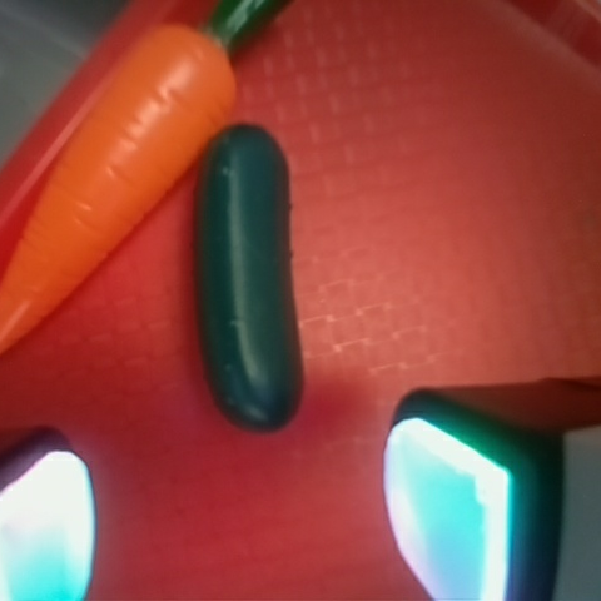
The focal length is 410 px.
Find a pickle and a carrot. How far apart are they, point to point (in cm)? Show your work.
Pickle: pixel (247, 279), depth ≈ 9.2 cm
Carrot: pixel (109, 184), depth ≈ 9.6 cm
Difference in the image plane ≈ 4.0 cm
Depth difference = 9.6 - 9.2 = 0.4 cm
Distance = √(difference in the image plane² + depth difference²) = √(4.0² + 0.4²) = 4.0 cm
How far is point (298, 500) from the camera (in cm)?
10.6
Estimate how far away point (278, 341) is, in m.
0.09
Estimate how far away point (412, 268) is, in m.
0.12
